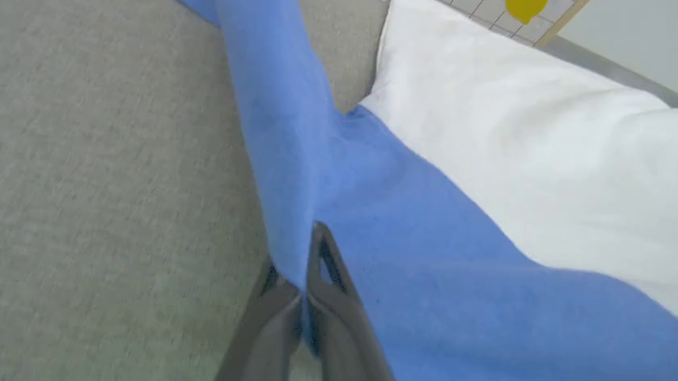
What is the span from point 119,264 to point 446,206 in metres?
0.146

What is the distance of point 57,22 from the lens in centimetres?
17.9

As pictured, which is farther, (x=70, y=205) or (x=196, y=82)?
(x=196, y=82)

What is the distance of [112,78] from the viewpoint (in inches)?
6.81

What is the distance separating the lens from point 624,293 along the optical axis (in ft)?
0.682

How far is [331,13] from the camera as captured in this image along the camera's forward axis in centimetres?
25.7

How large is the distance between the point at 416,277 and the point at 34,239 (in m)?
0.148

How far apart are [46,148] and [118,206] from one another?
0.130ft

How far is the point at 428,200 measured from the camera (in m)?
0.193

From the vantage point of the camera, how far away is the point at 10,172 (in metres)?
0.137

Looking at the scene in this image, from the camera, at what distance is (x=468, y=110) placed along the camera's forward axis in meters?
0.254

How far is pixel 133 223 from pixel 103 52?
0.305ft

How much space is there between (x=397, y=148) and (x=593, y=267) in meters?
0.128

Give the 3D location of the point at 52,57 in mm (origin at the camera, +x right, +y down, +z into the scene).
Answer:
(-132, -63, 168)

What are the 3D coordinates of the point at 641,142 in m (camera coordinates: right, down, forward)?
(0.210, -0.033, 0.299)

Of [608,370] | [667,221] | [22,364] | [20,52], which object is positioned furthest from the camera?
[667,221]

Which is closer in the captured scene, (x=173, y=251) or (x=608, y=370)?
(x=173, y=251)

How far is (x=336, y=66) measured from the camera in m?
0.233

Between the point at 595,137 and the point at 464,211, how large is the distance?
14.5 centimetres

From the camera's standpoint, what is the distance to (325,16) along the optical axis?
0.253 meters

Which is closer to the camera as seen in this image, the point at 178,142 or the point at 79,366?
the point at 79,366

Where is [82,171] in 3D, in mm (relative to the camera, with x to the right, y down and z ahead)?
(-103, -8, 147)

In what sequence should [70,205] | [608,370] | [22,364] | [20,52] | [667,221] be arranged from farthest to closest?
[667,221] → [608,370] → [20,52] → [70,205] → [22,364]
